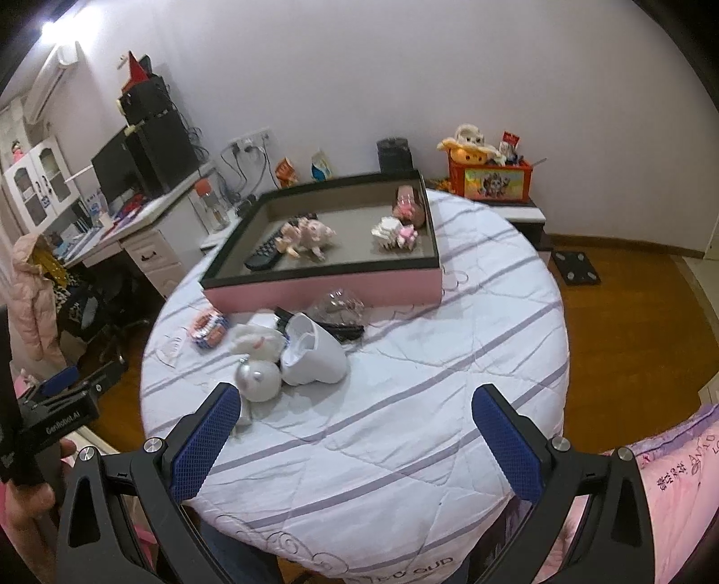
What's the distance to the white case @ (x=315, y=355) from the camera position? Give it in mm. Just the number.
220
Say the depth of the pink tray @ (x=324, y=288). Give it in mm. Just the number.
282
What's the spatial distance between the white case @ (x=315, y=355) and the silver ball @ (x=259, y=378)? Give it in mm. Just the number.
53
How far is the silver ball @ (x=259, y=378) from where the picture was taken? Give it in mm. Just the number.
221
